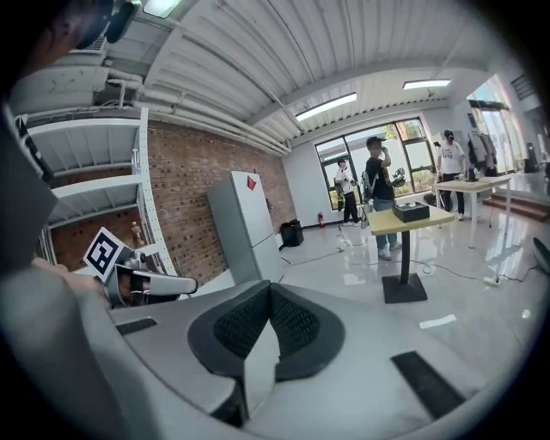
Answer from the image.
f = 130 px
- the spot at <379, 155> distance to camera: 4 feet
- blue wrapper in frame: No
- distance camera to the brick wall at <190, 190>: 5 feet
